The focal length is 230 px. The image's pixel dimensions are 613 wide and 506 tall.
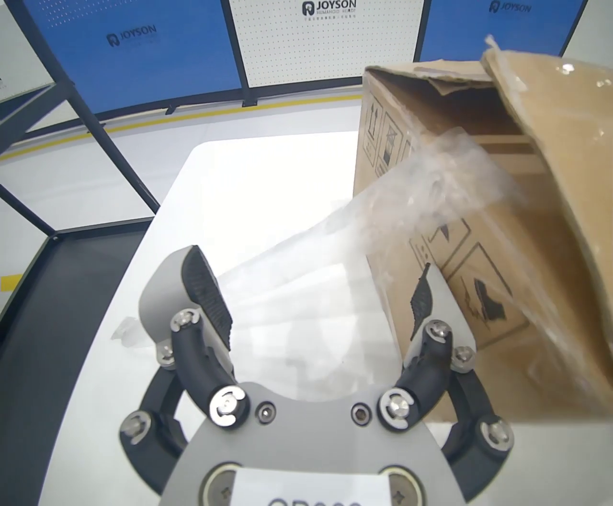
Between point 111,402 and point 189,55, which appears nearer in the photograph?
point 111,402

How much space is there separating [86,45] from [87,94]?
35.8cm

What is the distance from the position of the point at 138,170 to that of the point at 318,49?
1612mm

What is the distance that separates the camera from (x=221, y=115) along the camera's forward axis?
6.039 ft

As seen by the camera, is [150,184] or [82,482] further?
[150,184]

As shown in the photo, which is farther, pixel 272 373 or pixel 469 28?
pixel 469 28

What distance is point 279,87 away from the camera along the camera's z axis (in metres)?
1.897

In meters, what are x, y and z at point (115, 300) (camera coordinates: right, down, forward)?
(-0.224, 0.053, 0.250)

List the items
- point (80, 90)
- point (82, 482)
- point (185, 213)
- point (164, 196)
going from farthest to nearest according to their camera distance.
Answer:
1. point (80, 90)
2. point (164, 196)
3. point (185, 213)
4. point (82, 482)

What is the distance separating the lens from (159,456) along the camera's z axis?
0.186 feet

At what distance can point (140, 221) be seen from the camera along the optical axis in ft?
1.935

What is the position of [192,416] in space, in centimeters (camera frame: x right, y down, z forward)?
(-10.1, 13.8, 18.5)

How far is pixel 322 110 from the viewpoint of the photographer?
70.10 inches

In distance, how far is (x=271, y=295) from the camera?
0.815 feet

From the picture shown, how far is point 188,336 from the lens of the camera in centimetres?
7.2

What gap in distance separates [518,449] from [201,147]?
0.576 m

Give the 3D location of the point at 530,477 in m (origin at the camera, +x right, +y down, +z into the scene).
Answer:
(0.163, 0.168, 0.143)

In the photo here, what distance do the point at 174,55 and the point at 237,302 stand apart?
2265mm

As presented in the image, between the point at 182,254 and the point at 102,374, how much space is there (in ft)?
0.727

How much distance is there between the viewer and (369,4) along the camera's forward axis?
1519mm

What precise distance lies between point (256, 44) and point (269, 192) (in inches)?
79.38

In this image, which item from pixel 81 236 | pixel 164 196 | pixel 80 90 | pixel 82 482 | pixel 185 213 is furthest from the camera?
pixel 80 90

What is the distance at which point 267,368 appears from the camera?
0.206 metres
